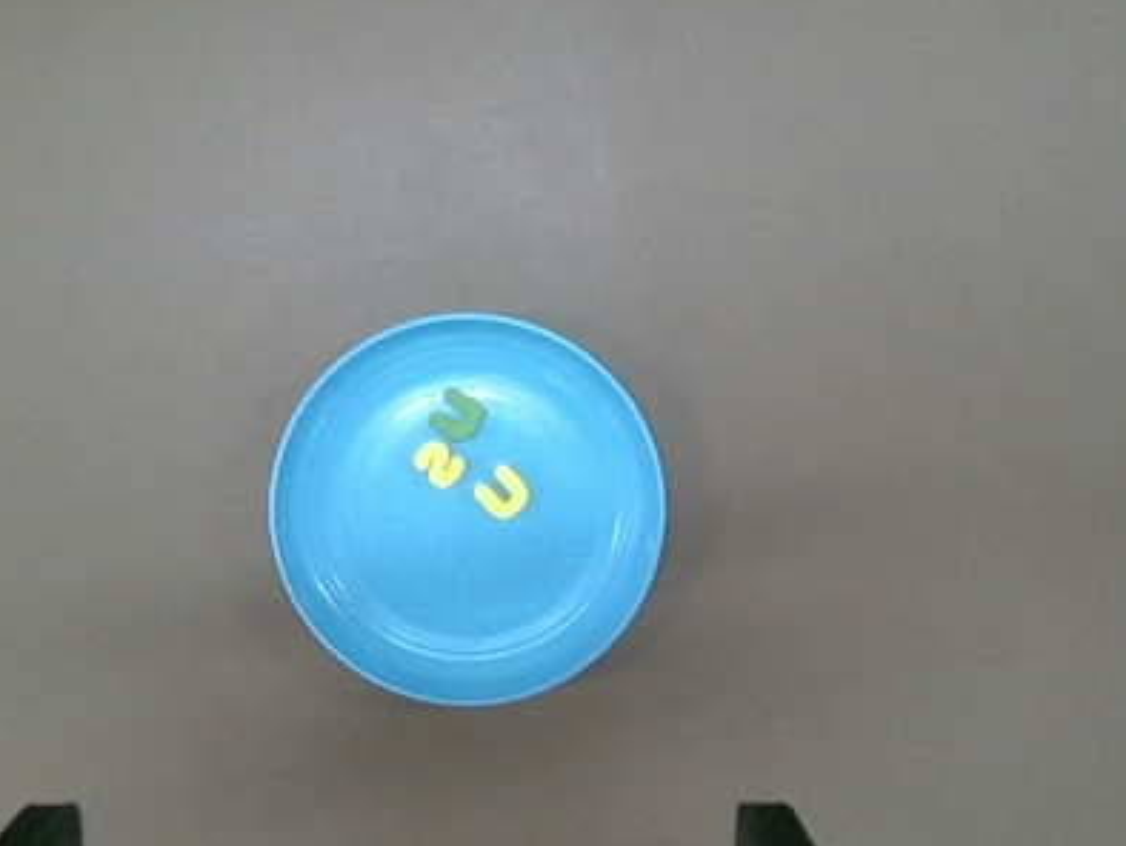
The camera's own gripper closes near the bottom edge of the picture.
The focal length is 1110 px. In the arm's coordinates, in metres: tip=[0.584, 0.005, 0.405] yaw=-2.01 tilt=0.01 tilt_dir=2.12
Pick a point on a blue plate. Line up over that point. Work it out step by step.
Blue plate: at (464, 475)
Where the gripper would land: (468, 456)
Error right in the picture ≈ -0.002 m
Error up in the picture ≈ -0.010 m
Picture right, in the arm's axes = (cos(yaw), sin(yaw)) = (cos(-2.01), sin(-2.01)) = (-0.425, -0.905)
Picture up, in the arm's axes = (-sin(yaw), cos(yaw)) = (0.905, -0.425)
Move = error right * picture right + error up * picture up = -0.002 * (-0.425, -0.905) + (-0.010) * (0.905, -0.425) = (-0.008, 0.006) m
New position = tip + move = (0.584, 0.005) + (-0.008, 0.006) = (0.576, 0.011) m
Distance to move = sqrt((-0.008)^2 + 0.006^2) = 0.010 m
Lined up before the move (within 0.02 m)? 0.010 < 0.02, so yes
